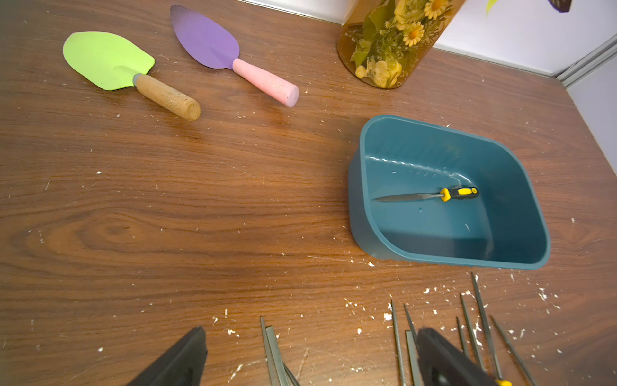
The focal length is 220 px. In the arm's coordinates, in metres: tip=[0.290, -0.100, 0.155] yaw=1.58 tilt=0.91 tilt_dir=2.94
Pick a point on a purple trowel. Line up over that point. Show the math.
Purple trowel: at (206, 41)
Going straight down, the gripper lands at: (273, 320)
Error right in the image ~ -0.118 m
Error up in the image ~ 0.340 m
Image right, in the arm's axes = (cos(yaw), sin(yaw)) = (cos(1.58), sin(1.58)) = (-0.009, 1.000)
Image up, in the arm's axes = (-sin(yaw), cos(yaw)) = (-1.000, -0.009)
Move = error right * image right + error up * image up = -0.118 * (-0.009, 1.000) + 0.340 * (-1.000, -0.009) = (-0.339, -0.121) m
Goal = tip + move = (0.290, -0.100) + (-0.339, -0.121) = (-0.049, -0.221) m
Distance to move = sqrt((-0.339)**2 + (-0.121)**2) = 0.360 m
Lined up already (within 0.02 m)? 0.360 >= 0.02, so no
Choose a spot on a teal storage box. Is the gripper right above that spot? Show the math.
Teal storage box: at (412, 156)
Going straight down, the gripper lands at: (273, 320)
Error right in the image ~ 0.185 m
Error up in the image ~ 0.199 m
Image right, in the arm's axes = (cos(yaw), sin(yaw)) = (cos(1.58), sin(1.58)) = (-0.009, 1.000)
Image up, in the arm's axes = (-sin(yaw), cos(yaw)) = (-1.000, -0.009)
Move = error right * image right + error up * image up = 0.185 * (-0.009, 1.000) + 0.199 * (-1.000, -0.009) = (-0.201, 0.183) m
Goal = tip + move = (0.290, -0.100) + (-0.201, 0.183) = (0.089, 0.083) m
Distance to move = sqrt((-0.201)**2 + 0.183**2) = 0.272 m
Lined up (within 0.02 m)? 0.272 >= 0.02, so no
